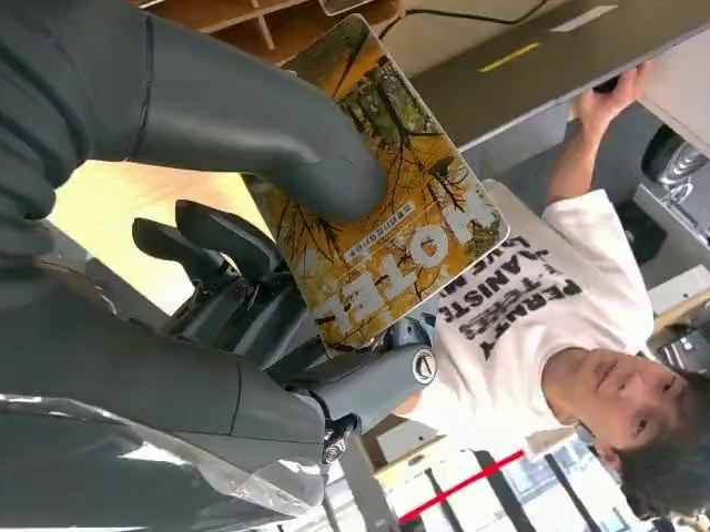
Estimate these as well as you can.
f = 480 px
In this photo, does the spot at (620, 306) lie less than 400 millimeters from the point the shot was taken from? Answer: No
quick check: the spot at (94, 221) or the spot at (604, 264) closer to cam? Answer: spot at (94, 221)
1600 millimeters: is the spot at (672, 80) farther than that from the camera? Answer: No
Which lies at the greater depth: the spot at (702, 82) or the spot at (659, 297)? Answer: spot at (659, 297)
how far apart the spot at (672, 80) and the spot at (604, 264)
Use mm. Just the number. Answer: 317
